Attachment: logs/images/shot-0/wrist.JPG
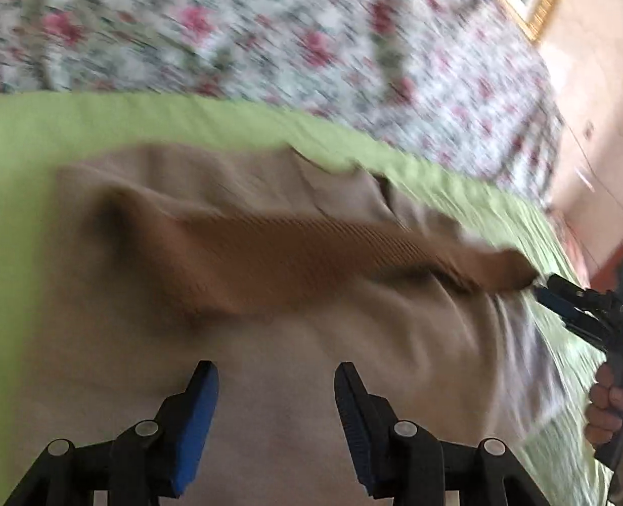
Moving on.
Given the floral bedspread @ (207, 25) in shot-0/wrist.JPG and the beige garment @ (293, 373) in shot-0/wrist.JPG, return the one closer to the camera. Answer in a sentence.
The beige garment is closer.
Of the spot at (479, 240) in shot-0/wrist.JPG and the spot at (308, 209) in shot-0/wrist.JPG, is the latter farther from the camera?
no
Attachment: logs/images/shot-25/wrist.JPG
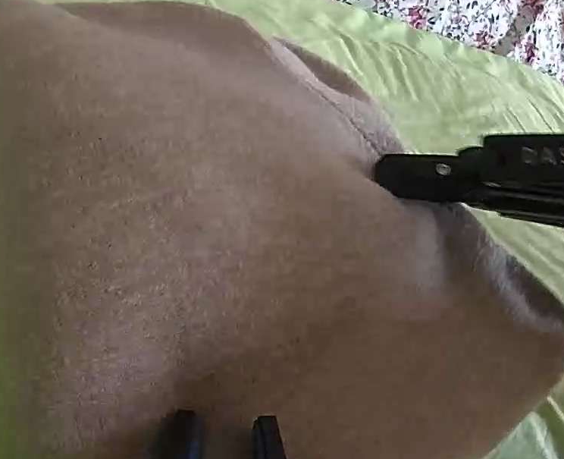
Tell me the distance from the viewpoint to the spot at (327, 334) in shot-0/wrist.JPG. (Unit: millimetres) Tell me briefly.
Approximately 193 mm.
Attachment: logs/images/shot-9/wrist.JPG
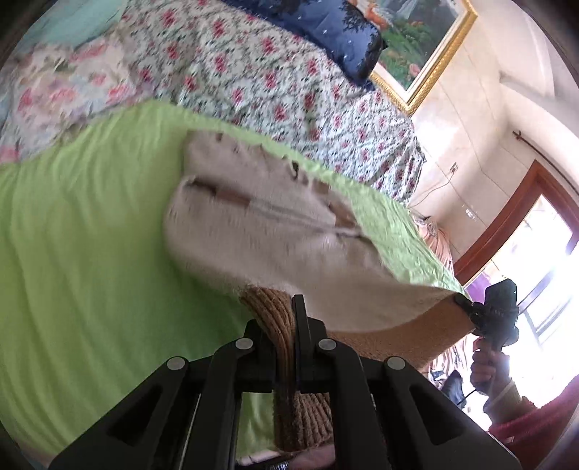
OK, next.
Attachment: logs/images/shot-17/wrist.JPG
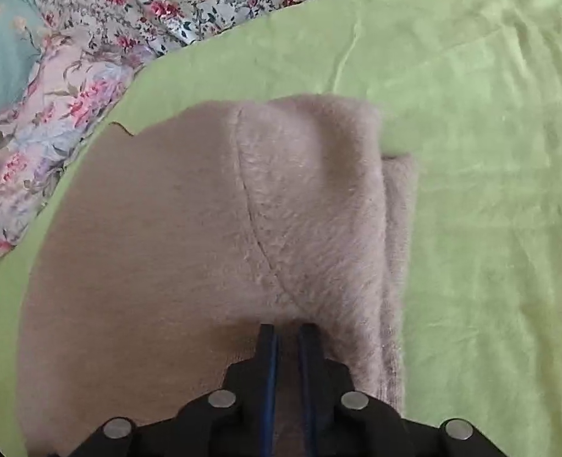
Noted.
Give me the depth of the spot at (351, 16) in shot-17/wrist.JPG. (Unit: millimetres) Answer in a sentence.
The depth is 285 mm.
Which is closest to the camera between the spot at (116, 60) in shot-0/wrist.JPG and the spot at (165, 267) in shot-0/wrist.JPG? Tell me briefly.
Should be the spot at (165, 267) in shot-0/wrist.JPG.
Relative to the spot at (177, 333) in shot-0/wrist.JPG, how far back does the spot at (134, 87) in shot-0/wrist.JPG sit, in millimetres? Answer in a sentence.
That's about 126 mm.
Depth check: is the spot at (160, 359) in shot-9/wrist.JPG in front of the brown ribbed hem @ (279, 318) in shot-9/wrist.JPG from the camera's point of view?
no
